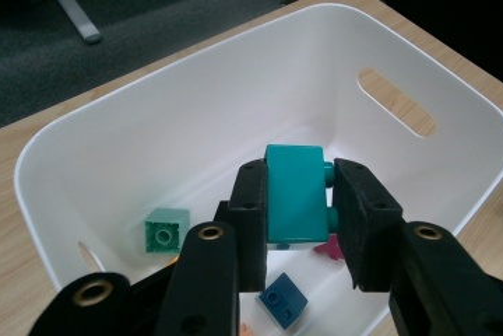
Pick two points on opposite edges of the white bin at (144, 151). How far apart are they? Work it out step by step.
True size ≈ 27.8 cm
Edge pixels: (16, 175), (490, 103)
Apparent size = √((490 − 16)² + (175 − 103)²) = 479 px
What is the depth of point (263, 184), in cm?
9.1
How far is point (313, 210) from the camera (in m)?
0.100
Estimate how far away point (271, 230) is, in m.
0.095
